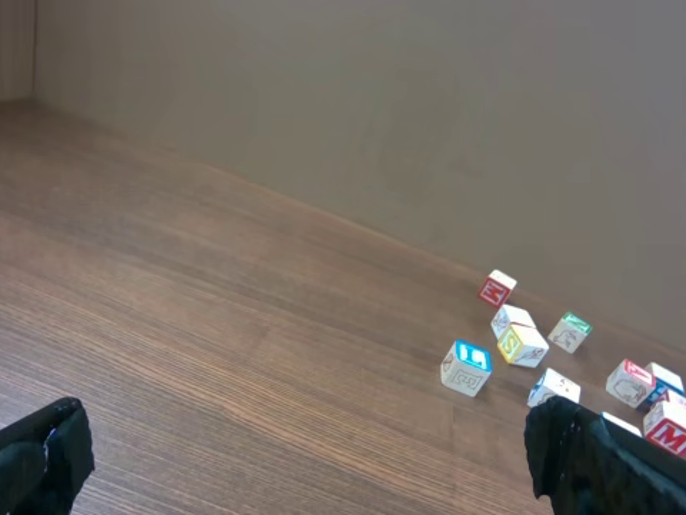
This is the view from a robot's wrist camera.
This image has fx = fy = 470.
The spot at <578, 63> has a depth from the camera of 20.2 in.
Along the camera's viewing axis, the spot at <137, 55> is 22.9 in out.
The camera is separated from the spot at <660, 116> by 20.6 in.
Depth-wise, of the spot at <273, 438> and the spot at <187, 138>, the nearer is the spot at <273, 438>.
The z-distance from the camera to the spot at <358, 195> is 24.2 in.
